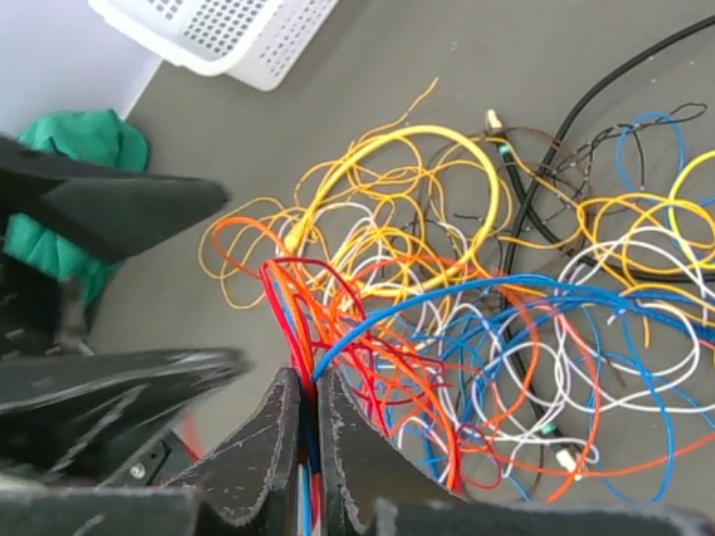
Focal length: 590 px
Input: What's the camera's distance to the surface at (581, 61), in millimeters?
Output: About 514 mm.
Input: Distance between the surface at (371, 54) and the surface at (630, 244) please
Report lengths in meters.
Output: Best guess: 0.315 m.
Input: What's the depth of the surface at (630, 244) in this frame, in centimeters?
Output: It's 45.1 cm away.
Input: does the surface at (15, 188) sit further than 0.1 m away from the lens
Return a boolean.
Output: true
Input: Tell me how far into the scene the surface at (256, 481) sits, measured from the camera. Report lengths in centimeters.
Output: Close to 7.7 cm.
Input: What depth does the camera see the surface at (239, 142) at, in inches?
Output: 25.1 in or so.
